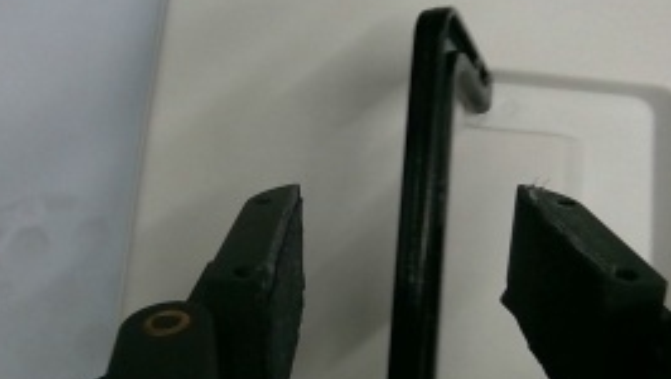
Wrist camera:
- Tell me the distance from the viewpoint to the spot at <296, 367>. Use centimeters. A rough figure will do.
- 14 centimeters.
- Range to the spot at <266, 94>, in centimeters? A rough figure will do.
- I'd estimate 14 centimeters.
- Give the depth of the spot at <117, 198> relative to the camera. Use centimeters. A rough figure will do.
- 17 centimeters from the camera.
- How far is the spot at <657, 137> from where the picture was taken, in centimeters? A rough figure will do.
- Around 15 centimeters.
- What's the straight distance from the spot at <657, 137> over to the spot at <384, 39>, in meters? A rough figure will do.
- Somewhere around 0.08 meters.
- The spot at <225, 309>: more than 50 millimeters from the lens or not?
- Yes.
